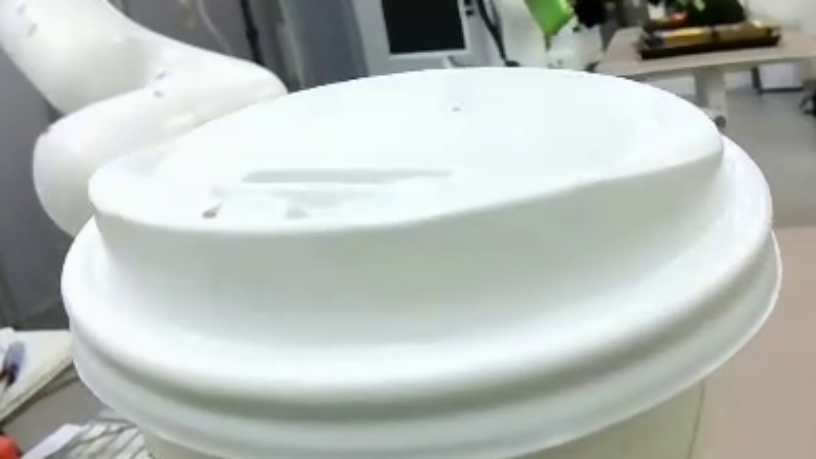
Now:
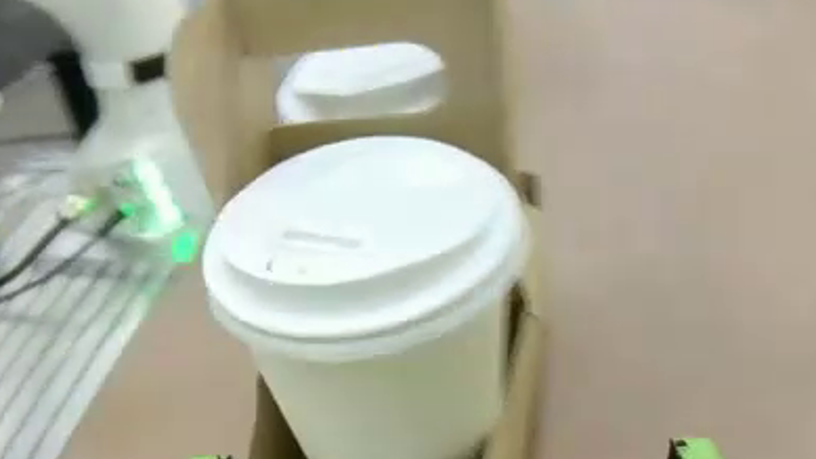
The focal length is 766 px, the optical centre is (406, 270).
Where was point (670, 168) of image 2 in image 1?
[785, 434]
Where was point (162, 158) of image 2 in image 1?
hidden
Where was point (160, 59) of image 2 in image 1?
hidden
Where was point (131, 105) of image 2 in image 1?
hidden
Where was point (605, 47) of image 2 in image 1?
hidden
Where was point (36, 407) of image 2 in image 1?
out of view
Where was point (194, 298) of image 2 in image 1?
out of view
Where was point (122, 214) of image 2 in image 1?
out of view
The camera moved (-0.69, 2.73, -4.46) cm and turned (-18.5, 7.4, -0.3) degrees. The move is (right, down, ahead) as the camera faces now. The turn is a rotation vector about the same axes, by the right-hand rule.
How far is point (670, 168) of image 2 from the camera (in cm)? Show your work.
Match in image 1: (785, 434)
Lens distortion: too large to triangulate
Depth by eye ~ 49.2 cm
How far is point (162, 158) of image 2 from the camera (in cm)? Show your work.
Match in image 1: hidden, so can't triangulate
Depth by eye ~ 72.0 cm
